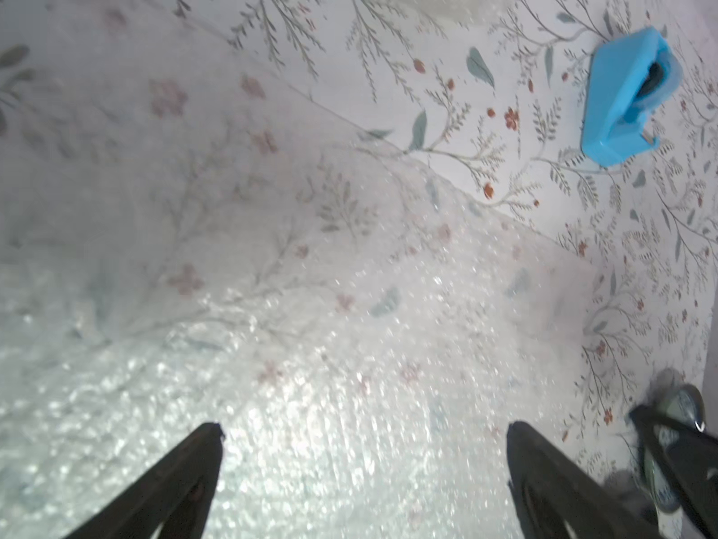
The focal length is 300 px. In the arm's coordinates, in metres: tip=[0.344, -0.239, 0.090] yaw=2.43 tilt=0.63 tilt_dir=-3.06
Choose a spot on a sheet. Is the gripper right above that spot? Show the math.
Sheet: pixel (287, 349)
Where the gripper would land: (310, 359)
Offset right in the image ≈ -0.012 m
Offset up in the image ≈ 0.007 m
Image right, in the arm's axes = (cos(yaw), sin(yaw)) = (cos(2.43), sin(2.43)) = (-0.757, 0.653)
Image up, in the arm's axes = (-sin(yaw), cos(yaw)) = (-0.653, -0.757)
Move = offset right · image right + offset up · image up = -0.012 · (-0.757, 0.653) + 0.007 · (-0.653, -0.757) = (0.005, -0.013) m
Goal = tip + move = (0.344, -0.239) + (0.005, -0.013) = (0.349, -0.252) m
Length of the move = √(0.005² + (-0.013)²) = 0.014 m
Lined up (within 0.02 m)? 0.014 < 0.02, so yes
